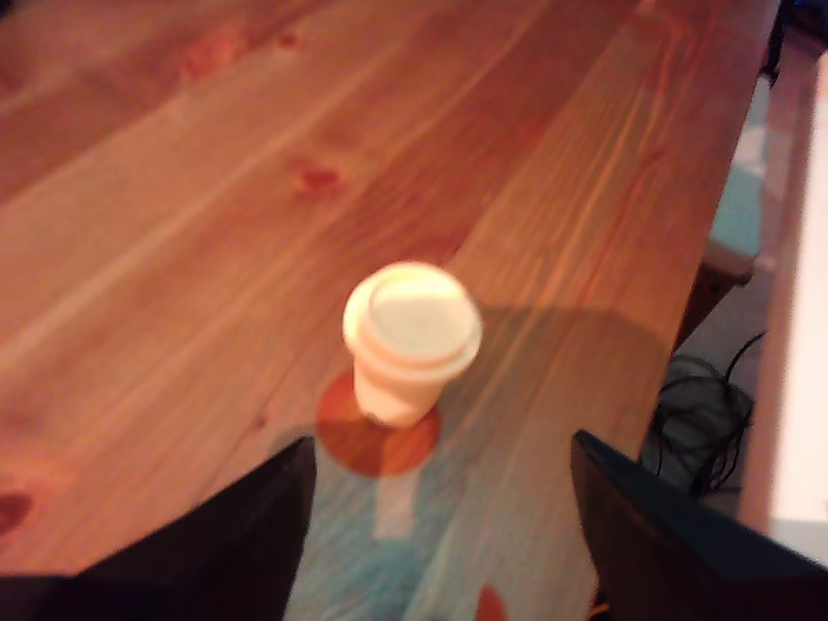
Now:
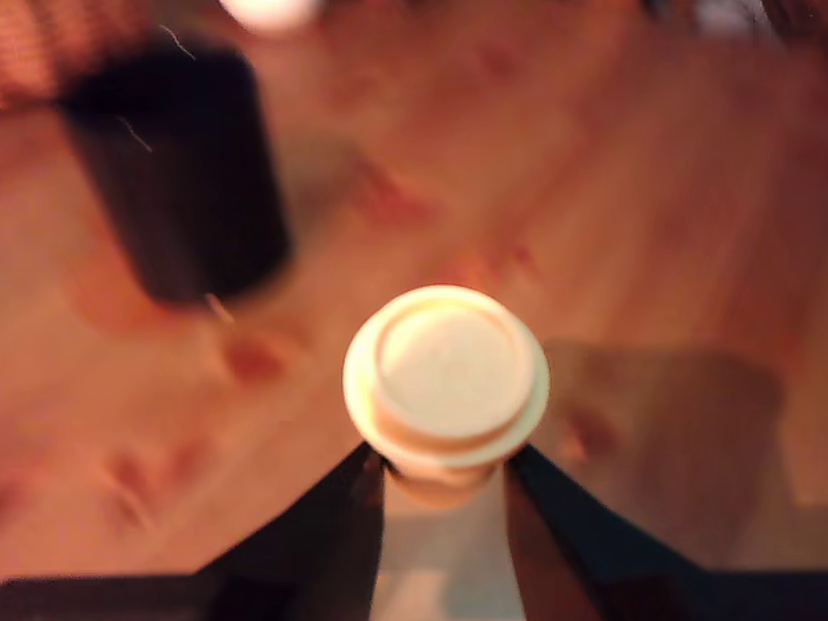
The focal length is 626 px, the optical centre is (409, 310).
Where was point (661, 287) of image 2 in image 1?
[422, 69]
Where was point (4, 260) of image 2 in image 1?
out of view
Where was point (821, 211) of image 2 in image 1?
[588, 29]
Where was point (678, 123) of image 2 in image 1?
out of view
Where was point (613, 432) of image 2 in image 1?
[342, 178]
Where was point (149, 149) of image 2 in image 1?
out of view
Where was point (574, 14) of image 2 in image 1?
out of view
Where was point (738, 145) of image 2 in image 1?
out of view
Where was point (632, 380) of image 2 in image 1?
[373, 139]
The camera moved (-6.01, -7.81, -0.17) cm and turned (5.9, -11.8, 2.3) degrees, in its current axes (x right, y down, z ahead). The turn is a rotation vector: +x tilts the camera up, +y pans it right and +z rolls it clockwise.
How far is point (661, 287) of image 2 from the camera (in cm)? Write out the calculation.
Same point in image 1: (422, 69)
Lens distortion: small
With the camera's turn undone = (422, 69) rotated by (-5.9, 11.8, -2.3) degrees = (542, 133)
Disparity in y = 133 - 287 = -154 px
Pixels from centre = 133 - 310 = -177 px
Depth = (focal length × move down - pixels from centre × move ahead) / disparity = (626 × (-7.81) - (-177) × (-0.17)) / (-154) = (-4889.06 - 30.09) / (-154) = -4919.15 / (-154) = 31.9 cm
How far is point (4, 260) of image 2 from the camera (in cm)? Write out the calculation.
Same point in image 1: out of view, so can't triangulate
Depth ≈ 33.7 cm
